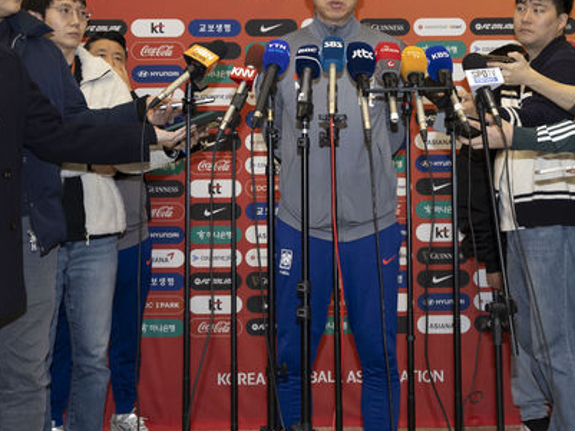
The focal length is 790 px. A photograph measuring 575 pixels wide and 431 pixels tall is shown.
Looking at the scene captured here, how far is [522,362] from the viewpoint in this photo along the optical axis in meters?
3.66

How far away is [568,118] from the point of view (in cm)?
294

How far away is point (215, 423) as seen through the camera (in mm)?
4179

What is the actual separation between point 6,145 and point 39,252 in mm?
517

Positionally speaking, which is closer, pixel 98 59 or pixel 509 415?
pixel 98 59

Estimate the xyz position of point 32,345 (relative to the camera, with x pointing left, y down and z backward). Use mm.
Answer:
(864, 442, -2777)

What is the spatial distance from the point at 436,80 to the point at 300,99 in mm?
372

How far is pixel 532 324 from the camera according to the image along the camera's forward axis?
3.31 m

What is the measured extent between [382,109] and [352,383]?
1.85 metres

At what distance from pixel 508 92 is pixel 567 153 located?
0.66 m

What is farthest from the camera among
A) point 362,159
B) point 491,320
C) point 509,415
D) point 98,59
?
point 509,415

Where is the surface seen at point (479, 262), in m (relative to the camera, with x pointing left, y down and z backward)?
(-0.96, 0.24, -3.89)

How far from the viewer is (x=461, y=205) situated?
141 inches

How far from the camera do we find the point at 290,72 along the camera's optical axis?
2869 millimetres

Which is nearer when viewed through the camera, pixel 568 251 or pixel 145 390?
pixel 568 251

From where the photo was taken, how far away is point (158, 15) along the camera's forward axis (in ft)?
13.9

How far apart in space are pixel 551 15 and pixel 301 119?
5.46ft

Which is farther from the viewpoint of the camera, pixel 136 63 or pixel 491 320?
pixel 136 63

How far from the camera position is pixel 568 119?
2.92 meters

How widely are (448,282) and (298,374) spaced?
1600 mm

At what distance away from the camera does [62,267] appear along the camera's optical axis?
125 inches

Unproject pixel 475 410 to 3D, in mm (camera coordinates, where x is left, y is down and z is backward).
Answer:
(-988, 1025, -4120)

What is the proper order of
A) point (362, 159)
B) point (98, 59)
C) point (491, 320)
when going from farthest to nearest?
point (98, 59)
point (362, 159)
point (491, 320)
